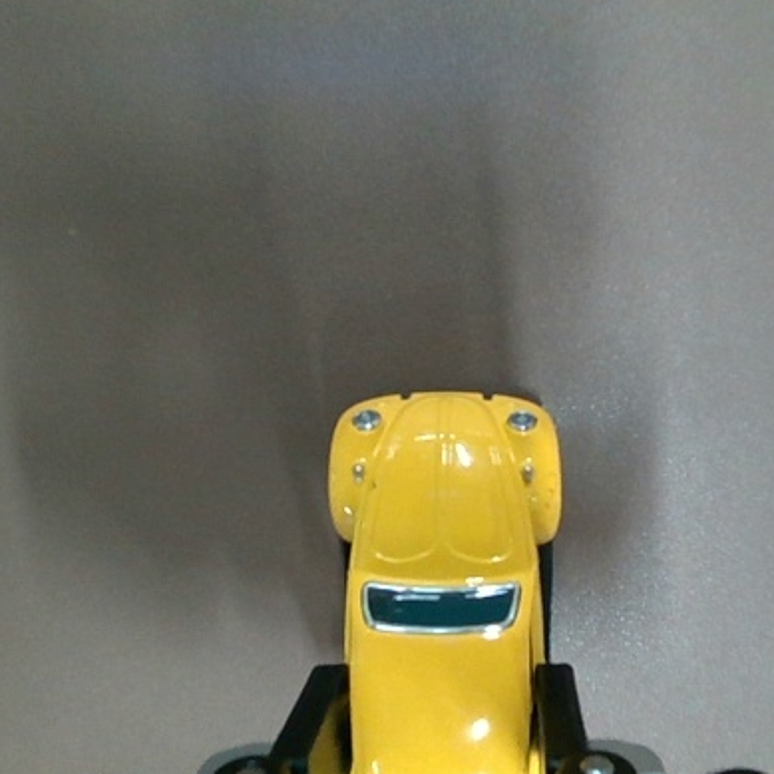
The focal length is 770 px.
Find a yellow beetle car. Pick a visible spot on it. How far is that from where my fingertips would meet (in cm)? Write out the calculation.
Where the fingertips would meet: pixel (443, 701), depth ≈ 16.4 cm
Yellow beetle car: pixel (442, 476), depth ≈ 13.9 cm
Ahead = object depth − fingertip depth = 13.9 − 16.4 = -2.5 cm
Right of the fingertips ≈ 0.2 cm
Down from the fingertips ≈ -5.0 cm
Straight-line distance = √(ahead² + right² + down²) = √((-2.5)² + 0.2² + (-5.0)²) = 5.6 cm
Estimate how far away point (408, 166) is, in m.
0.158
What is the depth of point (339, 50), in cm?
15.4
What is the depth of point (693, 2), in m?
0.154
